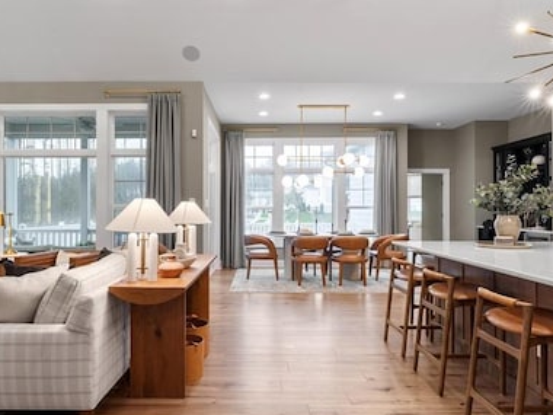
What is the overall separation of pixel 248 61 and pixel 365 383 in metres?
4.27

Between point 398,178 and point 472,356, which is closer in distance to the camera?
point 472,356

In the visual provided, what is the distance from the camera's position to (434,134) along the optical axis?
396 inches

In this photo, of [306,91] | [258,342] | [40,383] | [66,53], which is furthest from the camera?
[306,91]

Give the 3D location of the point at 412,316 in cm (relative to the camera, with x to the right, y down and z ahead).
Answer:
(127, 103, 438)

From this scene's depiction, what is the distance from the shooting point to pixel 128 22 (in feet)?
17.3

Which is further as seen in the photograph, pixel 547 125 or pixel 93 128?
pixel 547 125

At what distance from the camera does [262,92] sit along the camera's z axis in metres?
6.85

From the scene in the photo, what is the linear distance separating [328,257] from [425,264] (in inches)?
89.8

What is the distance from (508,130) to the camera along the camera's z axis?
361 inches

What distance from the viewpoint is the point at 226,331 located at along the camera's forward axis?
14.3 feet

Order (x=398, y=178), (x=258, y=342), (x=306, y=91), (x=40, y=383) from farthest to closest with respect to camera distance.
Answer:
1. (x=398, y=178)
2. (x=306, y=91)
3. (x=258, y=342)
4. (x=40, y=383)

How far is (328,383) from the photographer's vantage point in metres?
3.09

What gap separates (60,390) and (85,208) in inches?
178

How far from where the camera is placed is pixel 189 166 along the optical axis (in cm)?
622

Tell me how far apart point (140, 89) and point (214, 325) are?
346 centimetres

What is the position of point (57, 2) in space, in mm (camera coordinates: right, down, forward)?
(-2468, -2304, 4983)

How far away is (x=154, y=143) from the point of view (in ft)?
20.0

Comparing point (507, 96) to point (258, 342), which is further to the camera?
point (507, 96)

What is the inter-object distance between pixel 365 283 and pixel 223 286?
215cm

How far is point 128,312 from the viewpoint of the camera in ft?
9.67

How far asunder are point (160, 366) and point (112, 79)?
4601 millimetres

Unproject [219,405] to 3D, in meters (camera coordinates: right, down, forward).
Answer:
(-0.35, 1.19, 2.71)
